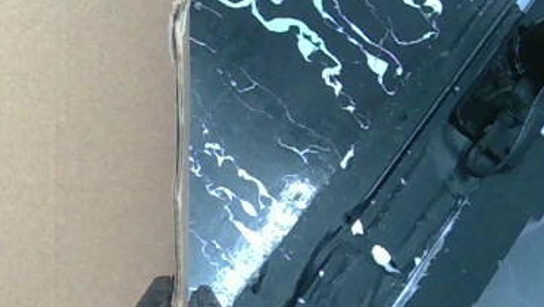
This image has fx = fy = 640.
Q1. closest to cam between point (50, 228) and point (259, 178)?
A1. point (50, 228)

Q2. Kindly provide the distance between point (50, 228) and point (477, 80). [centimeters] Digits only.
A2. 46.2

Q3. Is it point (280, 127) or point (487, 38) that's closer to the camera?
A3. point (280, 127)

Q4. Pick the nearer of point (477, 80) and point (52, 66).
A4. point (52, 66)

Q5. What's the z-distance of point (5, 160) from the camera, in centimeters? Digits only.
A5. 18.8

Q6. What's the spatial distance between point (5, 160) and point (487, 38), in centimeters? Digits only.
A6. 49.0

